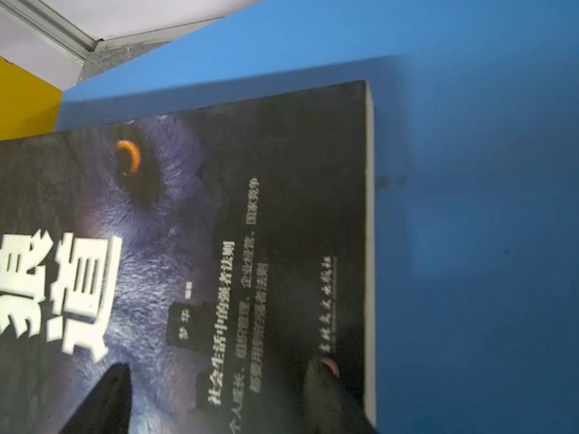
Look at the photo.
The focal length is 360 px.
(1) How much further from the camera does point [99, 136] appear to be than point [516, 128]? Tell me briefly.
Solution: Looks like 4.1 cm.
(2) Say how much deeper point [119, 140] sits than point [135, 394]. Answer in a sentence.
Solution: It's 2.3 cm farther away.
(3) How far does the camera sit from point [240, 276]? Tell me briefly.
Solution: Somewhere near 11.5 cm.
